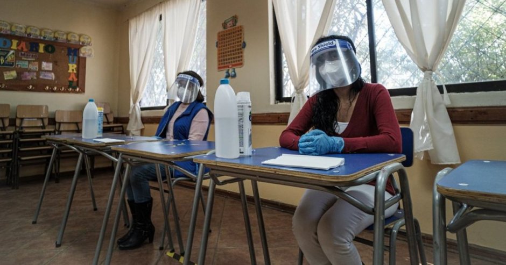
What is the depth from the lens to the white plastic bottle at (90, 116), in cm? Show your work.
Edges: (90, 98), (90, 138)
Real size across the view: about 29.9 cm
Size in the image = 138 - 98 = 40 px
Focal length: about 260 px
Depth = focal length * real size / size in the image = 260 * 29.9 / 40 = 194.3 cm
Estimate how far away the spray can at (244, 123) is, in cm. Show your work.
Edges: (243, 91), (246, 156)
Real size across the view: about 21.1 cm
Size in the image = sqrt((246 - 243)^2 + (156 - 91)^2) = 65 px
Depth = focal length * real size / size in the image = 260 * 21.1 / 65 = 84.4 cm
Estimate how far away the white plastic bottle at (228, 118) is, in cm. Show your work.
Edges: (224, 78), (227, 158)
Real size across the view: about 26.0 cm
Size in the image = sqrt((227 - 224)^2 + (158 - 78)^2) = 80 px
Depth = focal length * real size / size in the image = 260 * 26.0 / 80 = 84.5 cm
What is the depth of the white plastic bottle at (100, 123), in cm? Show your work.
Edges: (100, 106), (100, 136)
Real size across the view: about 23.4 cm
Size in the image = 136 - 106 = 30 px
Depth = focal length * real size / size in the image = 260 * 23.4 / 30 = 202.8 cm
